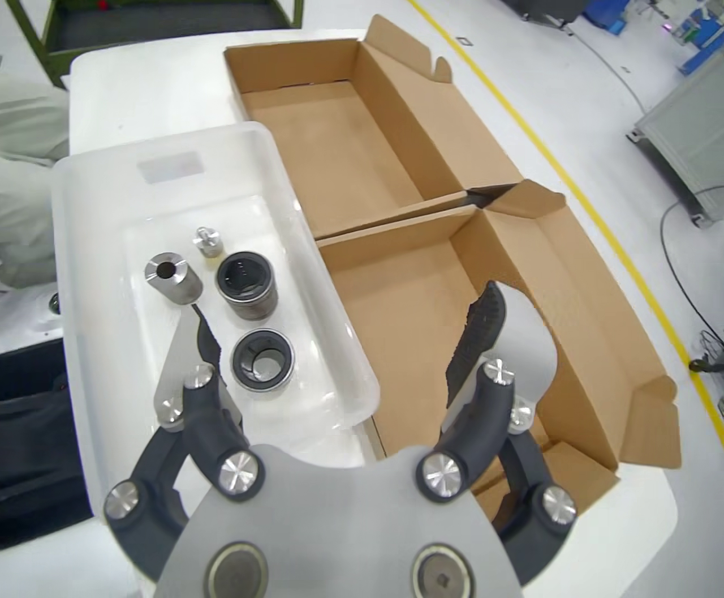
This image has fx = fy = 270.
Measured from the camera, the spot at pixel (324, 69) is 43.6cm away.
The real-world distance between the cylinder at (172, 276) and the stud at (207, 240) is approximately 4.8cm.
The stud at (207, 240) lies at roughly 27.3cm from the camera.
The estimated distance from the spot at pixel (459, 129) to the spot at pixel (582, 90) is 281.4cm.
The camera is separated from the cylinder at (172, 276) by 25.4cm.
